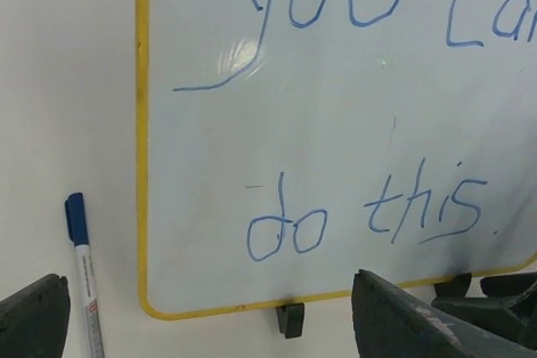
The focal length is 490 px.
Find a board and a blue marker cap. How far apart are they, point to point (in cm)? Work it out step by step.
Board: at (387, 89), depth ~ 28.4 cm
Blue marker cap: at (74, 206), depth ~ 37.5 cm
Difference in the image plane ~ 21.6 cm
Depth difference = 37.5 - 28.4 = 9.1 cm
Straight-line distance = sqrt(difference in the image plane**2 + depth difference**2) = sqrt(21.6**2 + 9.1**2) = 23.4 cm
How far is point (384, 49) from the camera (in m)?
0.27
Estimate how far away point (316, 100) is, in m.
0.28
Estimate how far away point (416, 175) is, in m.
0.33
